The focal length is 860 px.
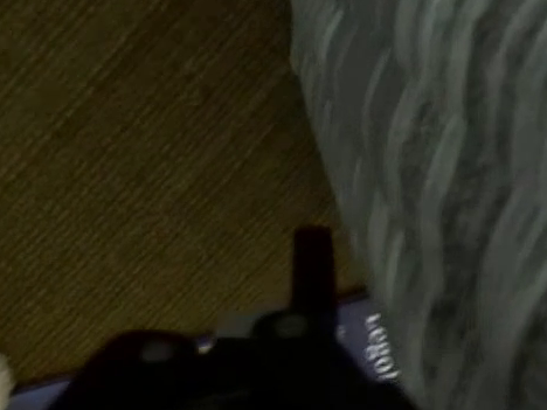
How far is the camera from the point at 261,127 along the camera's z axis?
413mm

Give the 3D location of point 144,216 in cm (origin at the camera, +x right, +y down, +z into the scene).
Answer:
(-6.2, 0.6, 41.6)

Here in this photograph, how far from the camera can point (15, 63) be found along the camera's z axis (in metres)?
0.377

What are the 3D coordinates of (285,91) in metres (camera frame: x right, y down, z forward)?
(0.006, -0.054, 0.408)

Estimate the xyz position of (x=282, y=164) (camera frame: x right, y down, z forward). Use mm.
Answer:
(5, -20, 422)

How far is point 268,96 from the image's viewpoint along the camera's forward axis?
408mm

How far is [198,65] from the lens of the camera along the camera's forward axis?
39.5cm

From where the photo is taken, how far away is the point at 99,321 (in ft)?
1.410

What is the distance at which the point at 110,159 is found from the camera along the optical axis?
401 mm

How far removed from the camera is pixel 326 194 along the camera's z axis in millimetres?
433

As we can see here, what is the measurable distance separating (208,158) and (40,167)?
0.254 feet

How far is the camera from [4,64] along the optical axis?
14.77 inches

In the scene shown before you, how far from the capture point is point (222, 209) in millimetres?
423
